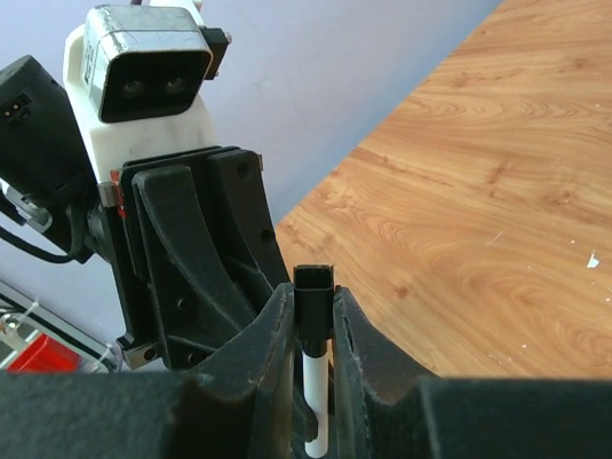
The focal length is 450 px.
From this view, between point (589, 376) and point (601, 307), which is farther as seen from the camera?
point (601, 307)

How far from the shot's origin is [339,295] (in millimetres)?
136

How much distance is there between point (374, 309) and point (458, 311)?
96 mm

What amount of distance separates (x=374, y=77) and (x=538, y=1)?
28.1 centimetres

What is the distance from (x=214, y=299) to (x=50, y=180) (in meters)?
0.119

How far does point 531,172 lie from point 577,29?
26.7cm

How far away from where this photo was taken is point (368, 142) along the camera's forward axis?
0.748 meters

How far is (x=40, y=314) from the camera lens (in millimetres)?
706

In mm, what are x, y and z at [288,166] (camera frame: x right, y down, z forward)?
(-30, -111, 794)

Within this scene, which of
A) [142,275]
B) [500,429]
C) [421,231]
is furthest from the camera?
[421,231]

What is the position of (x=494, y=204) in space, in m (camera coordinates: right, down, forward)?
(0.194, -0.026, 0.451)

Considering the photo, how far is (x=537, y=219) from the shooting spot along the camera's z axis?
15.80 inches

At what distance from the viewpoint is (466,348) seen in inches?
14.10

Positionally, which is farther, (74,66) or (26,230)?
(26,230)

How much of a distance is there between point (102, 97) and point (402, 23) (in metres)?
0.738

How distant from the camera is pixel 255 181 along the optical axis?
0.205m

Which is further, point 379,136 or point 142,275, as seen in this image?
point 379,136

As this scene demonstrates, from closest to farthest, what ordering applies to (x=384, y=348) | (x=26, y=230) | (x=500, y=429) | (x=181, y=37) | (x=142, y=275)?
(x=500, y=429), (x=384, y=348), (x=181, y=37), (x=142, y=275), (x=26, y=230)

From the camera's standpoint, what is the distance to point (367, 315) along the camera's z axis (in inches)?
18.15

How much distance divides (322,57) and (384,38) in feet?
0.409

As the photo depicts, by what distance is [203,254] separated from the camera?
18.2cm

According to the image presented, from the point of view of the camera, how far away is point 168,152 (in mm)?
203

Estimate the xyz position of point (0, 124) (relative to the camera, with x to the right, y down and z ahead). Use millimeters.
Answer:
(-141, -49, 209)
